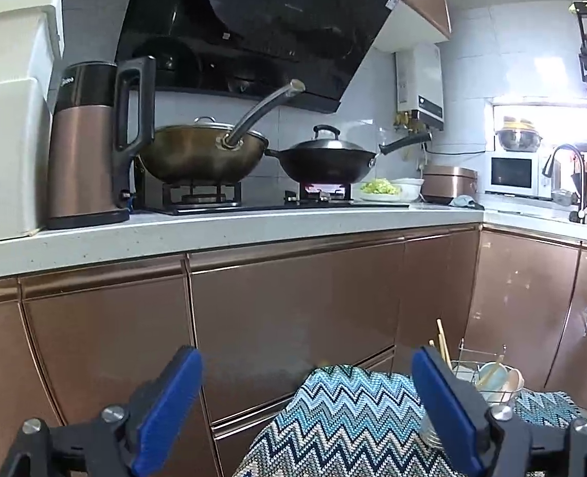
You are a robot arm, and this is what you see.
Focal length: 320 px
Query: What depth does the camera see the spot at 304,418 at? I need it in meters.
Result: 0.481
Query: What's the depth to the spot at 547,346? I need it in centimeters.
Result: 89.4
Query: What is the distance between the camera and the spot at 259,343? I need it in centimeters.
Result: 54.9
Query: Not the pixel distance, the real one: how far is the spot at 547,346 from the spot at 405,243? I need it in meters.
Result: 0.825
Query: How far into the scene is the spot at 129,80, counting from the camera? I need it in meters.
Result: 0.401
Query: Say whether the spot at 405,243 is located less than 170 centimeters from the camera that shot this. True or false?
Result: True.
